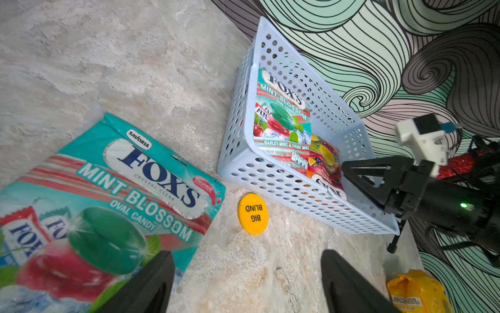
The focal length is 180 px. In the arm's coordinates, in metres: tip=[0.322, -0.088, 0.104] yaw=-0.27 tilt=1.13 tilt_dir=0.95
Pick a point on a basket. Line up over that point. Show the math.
Basket: at (245, 166)
Spot straight below the gripper: (191, 264)
Offset right in the picture ≈ 0.033 m
Offset up in the picture ≈ 0.086 m
Picture right, in the arm's axes = (cos(yaw), sin(yaw)) = (cos(-0.27), sin(-0.27)) = (0.964, -0.267)
Picture up, in the arm's axes = (-sin(yaw), cos(yaw)) = (0.267, 0.964)
Move = offset right × picture right + offset up × picture up = 0.033 × (0.964, -0.267) + 0.086 × (0.267, 0.964) = (0.055, 0.074) m
Target = tip + move = (0.322, -0.088) + (0.055, 0.074) = (0.377, -0.014) m
Length of the move = √(0.055² + 0.074²) = 0.092 m
Lined up already (within 0.02 m)? 0.092 ≥ 0.02, so no
